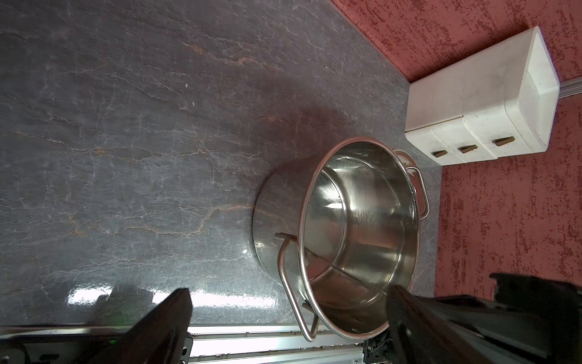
Estimate the true distance between the silver aluminium rail at (251, 343) and the point at (406, 181). Reply in plain English. -> Around 0.383 m, point to point.
Which of the silver aluminium rail at (251, 343) and the red textured wall at (472, 25) is at the front, depth-wise? Reply in plain English. -> Looks like the silver aluminium rail.
I want to know how far the grey veined stone tabletop at (142, 126) is from the camera. Reply in plain English. -> It's 0.299 m away.
How far is the point at (385, 277) from where the picture was taken? Reply in plain English. -> Roughly 0.383 m.
Quick one: depth of the long-handled metal ladle at (362, 280)? Reply in plain English. -> The depth is 0.412 m.
